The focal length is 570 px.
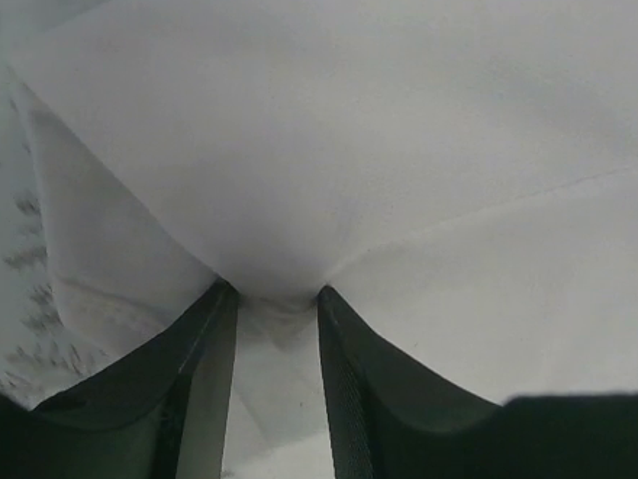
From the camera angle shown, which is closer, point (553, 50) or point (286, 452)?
point (553, 50)

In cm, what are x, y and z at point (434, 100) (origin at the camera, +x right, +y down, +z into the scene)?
(2.5, -3.0, 12.6)

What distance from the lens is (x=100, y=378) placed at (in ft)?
0.277

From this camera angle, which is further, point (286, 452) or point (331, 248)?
point (286, 452)

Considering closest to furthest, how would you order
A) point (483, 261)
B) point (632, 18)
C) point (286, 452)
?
1. point (632, 18)
2. point (483, 261)
3. point (286, 452)

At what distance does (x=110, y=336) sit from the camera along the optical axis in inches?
5.80

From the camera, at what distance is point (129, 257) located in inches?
5.39

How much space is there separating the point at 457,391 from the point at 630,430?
0.164 ft

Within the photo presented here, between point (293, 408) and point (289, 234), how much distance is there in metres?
0.058

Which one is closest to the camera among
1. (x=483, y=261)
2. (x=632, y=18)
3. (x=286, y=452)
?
(x=632, y=18)

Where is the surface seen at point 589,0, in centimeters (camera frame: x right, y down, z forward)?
(5.7, -5.0, 12.1)

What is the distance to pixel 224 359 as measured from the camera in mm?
124

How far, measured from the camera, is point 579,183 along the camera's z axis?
140 mm

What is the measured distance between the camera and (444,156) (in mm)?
131

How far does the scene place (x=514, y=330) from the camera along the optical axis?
6.19 inches

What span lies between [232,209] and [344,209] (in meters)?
0.026

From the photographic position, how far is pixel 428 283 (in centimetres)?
14.8

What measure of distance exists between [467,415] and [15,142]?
109 millimetres

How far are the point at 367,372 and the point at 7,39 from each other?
0.318ft

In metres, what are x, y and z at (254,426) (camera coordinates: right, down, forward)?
(-0.019, 0.054, 0.166)

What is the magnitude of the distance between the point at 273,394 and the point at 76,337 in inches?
2.22

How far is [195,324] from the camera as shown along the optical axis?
11.1cm
